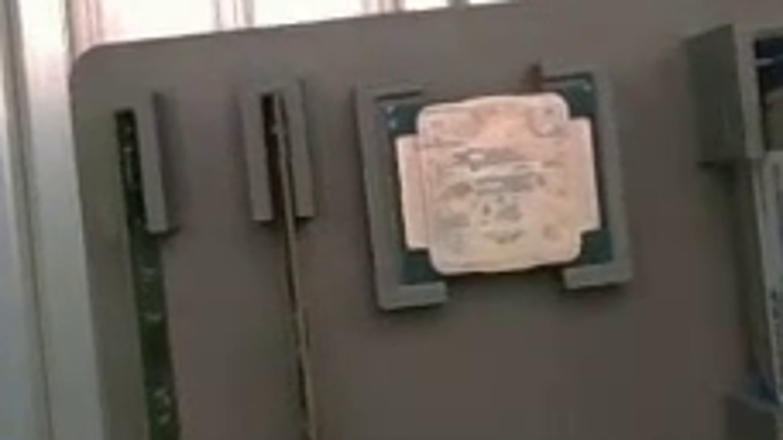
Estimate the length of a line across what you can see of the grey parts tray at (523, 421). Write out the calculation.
True span: about 16.7 cm
Edge pixels: (109, 419), (747, 351)
Apparent span = sqrt((747 - 109)^2 + (419 - 351)^2) = 642 px
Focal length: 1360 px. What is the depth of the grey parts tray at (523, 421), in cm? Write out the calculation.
Distance from the camera = focal length * true span / apparent span = 1360 * 16.7 / 642 = 35.4 cm
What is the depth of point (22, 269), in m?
0.355
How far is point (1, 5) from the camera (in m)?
0.358
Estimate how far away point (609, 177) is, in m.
0.340
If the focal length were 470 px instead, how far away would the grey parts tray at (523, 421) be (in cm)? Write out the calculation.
Distance from the camera = focal length * true span / apparent span = 470 * 16.7 / 642 = 12.2 cm
